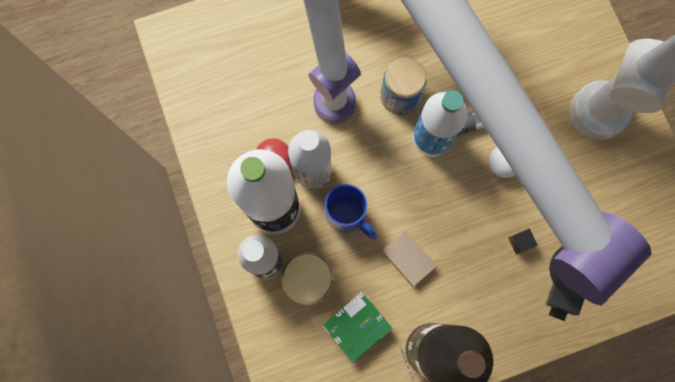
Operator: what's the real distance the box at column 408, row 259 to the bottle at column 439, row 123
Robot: Somewhere around 238 millimeters.
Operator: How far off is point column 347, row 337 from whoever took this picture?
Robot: It's 1016 millimeters away.
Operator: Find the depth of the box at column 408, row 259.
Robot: The camera is 1049 millimeters from the box at column 408, row 259.
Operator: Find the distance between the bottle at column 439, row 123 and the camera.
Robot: Around 955 millimeters.
